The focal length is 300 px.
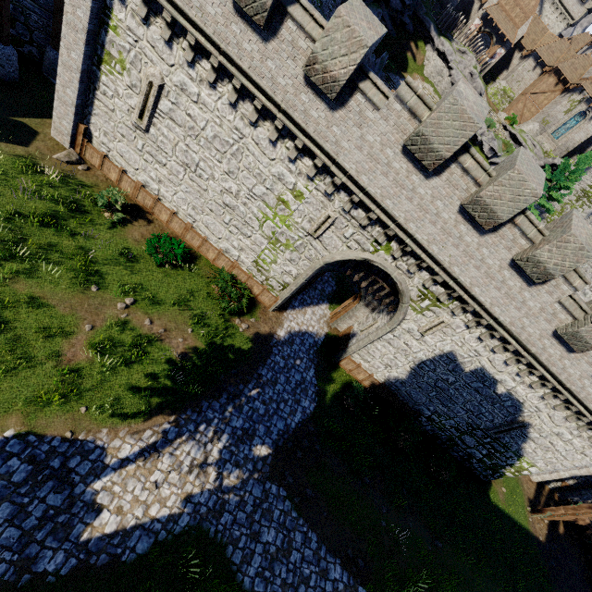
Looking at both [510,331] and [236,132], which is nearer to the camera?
[236,132]

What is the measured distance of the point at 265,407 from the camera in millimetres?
13297

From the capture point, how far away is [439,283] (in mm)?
13188

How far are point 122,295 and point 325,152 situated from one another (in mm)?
9838

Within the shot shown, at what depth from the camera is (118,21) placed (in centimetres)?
1095

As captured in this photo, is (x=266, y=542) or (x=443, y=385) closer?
(x=266, y=542)

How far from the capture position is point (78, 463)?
8.59m

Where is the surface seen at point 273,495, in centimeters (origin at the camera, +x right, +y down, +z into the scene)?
(-87, 763, 1134)

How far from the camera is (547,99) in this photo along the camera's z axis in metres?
40.0

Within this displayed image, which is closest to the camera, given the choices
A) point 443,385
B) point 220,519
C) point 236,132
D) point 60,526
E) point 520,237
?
point 60,526

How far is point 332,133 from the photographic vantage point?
10602 mm

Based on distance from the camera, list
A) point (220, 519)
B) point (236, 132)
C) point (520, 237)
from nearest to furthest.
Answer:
point (220, 519) < point (520, 237) < point (236, 132)

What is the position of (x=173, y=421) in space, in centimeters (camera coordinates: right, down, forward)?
(-444, 454, 1073)

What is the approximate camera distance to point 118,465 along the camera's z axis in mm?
9125

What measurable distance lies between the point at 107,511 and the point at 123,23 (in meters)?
16.4

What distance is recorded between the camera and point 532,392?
15.2 meters

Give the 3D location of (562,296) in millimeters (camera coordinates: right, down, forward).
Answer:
(10382, 18, 11516)

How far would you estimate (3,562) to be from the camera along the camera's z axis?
691 cm

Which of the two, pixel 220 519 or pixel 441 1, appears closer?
pixel 220 519

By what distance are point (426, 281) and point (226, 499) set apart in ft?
38.3

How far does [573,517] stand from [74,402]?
31.9m

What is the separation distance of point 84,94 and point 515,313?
813 inches

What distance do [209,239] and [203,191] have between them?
249 centimetres
